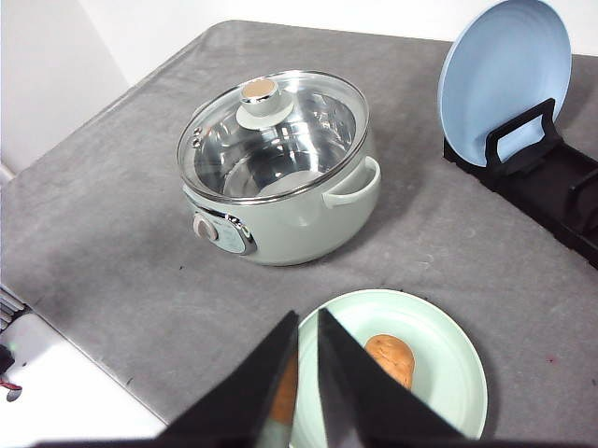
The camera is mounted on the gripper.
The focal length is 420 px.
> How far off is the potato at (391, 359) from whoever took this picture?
0.390 m.
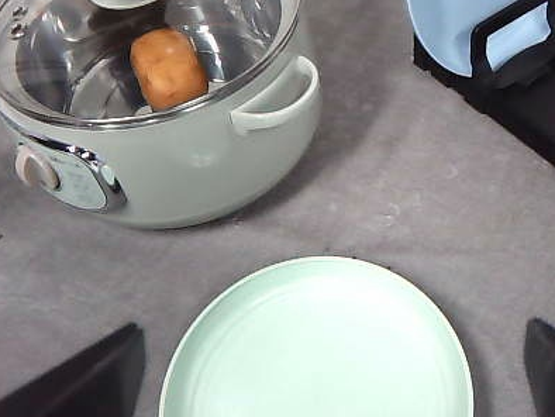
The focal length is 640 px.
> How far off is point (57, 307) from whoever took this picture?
0.514 m.
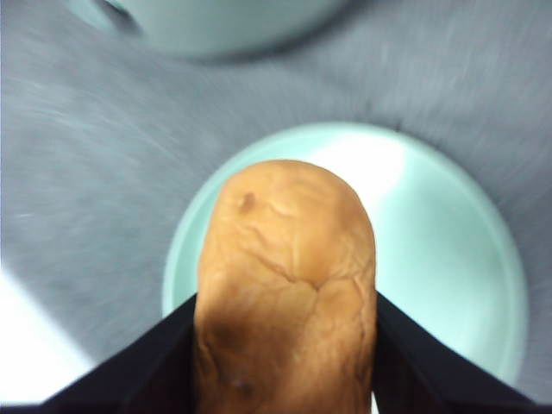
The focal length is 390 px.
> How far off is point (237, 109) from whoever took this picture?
0.276 m.
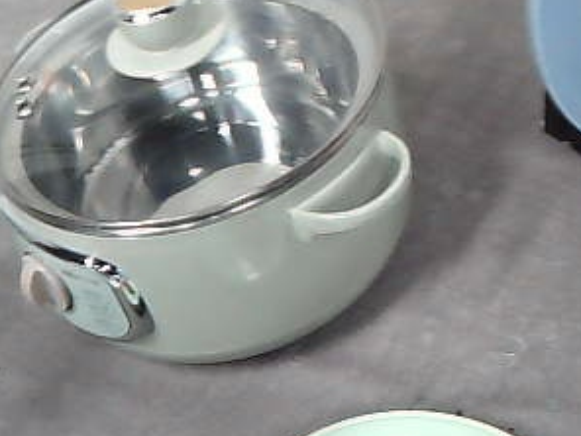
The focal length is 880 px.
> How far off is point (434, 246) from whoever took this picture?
0.575 m.
